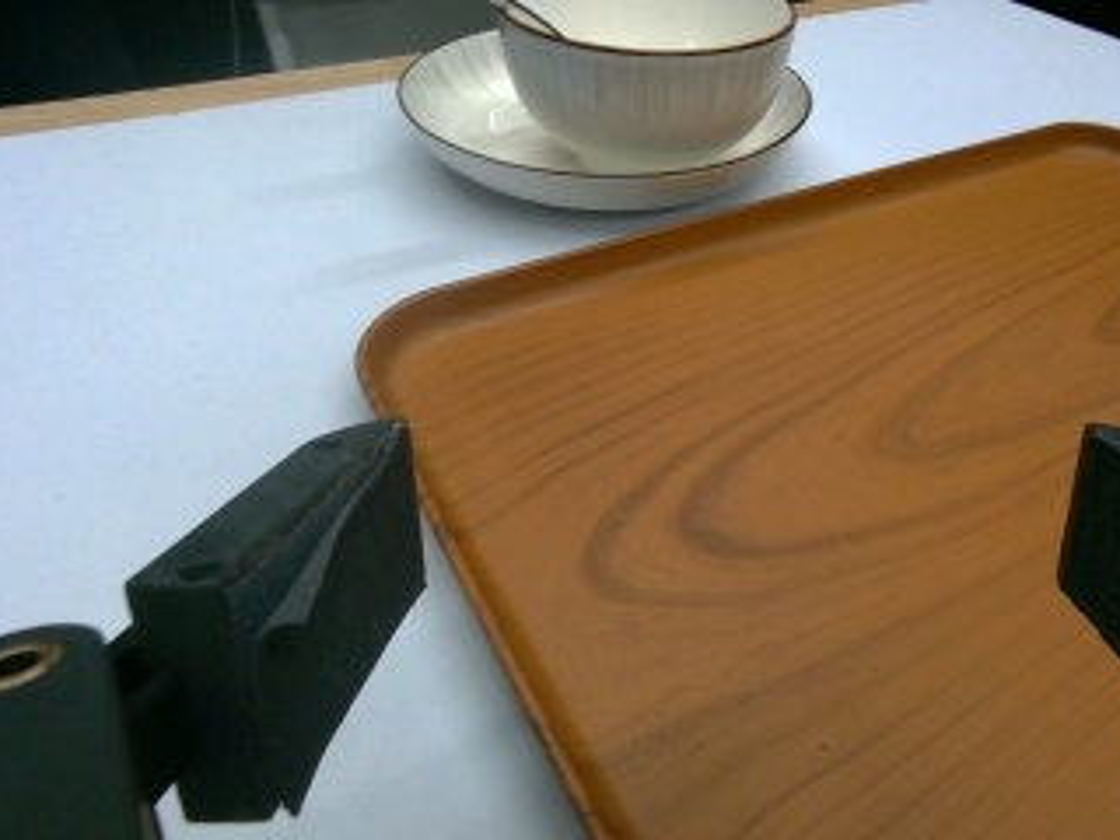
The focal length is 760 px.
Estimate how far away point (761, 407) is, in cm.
23.1
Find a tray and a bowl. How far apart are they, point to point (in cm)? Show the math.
Tray: pixel (747, 411), depth ≈ 23.0 cm
Bowl: pixel (649, 78), depth ≈ 25.8 cm
Gap in the image plane ≈ 11.8 cm
Depth gap = 25.8 − 23.0 = 2.8 cm
Distance = √(gap in the image plane² + depth gap²) = √(11.8² + 2.8²) = 12.1 cm
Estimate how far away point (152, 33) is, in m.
1.366
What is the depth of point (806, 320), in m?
0.265
